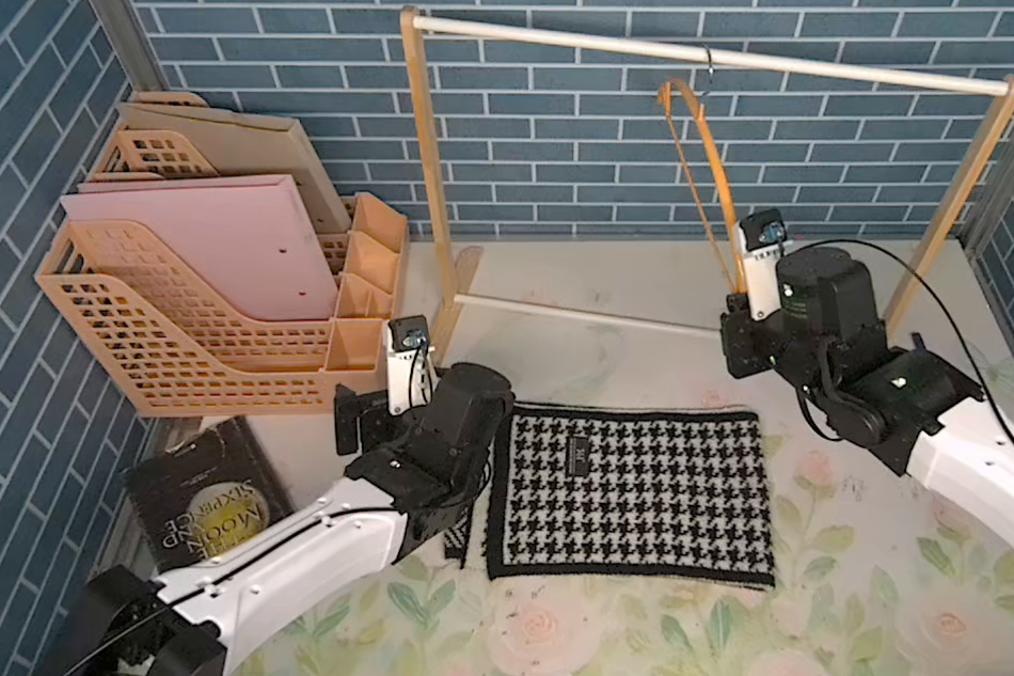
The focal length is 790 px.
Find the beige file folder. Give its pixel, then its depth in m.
(241, 144), 0.966 m
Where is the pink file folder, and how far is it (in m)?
(247, 247), 0.929 m
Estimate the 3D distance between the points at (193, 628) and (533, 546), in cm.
49.7
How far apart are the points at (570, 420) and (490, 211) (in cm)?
39.9
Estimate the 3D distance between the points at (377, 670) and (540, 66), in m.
0.75
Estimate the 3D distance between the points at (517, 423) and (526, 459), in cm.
5.2
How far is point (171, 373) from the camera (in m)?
0.96
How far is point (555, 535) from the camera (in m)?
0.91
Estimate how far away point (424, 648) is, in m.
0.84
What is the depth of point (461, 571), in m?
0.90
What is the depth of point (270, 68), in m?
1.04
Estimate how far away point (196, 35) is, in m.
1.00
